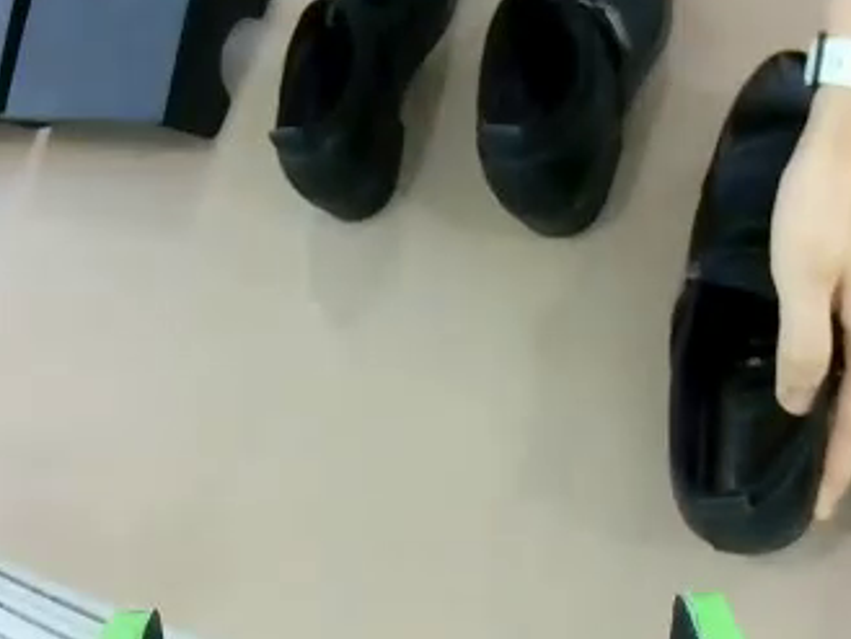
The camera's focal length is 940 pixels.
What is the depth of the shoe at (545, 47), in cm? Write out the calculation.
Real size ≈ 9.4 cm
Edges: (489, 27), (643, 82)
Size in the image = √((643 − 489)² + (82 − 27)²) = 164 px
Depth = focal length × real size ÷ size in the image = 940 × 9.4 ÷ 164 = 53.9 cm
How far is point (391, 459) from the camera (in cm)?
58.4
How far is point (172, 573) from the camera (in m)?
0.631
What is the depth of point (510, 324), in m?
0.576
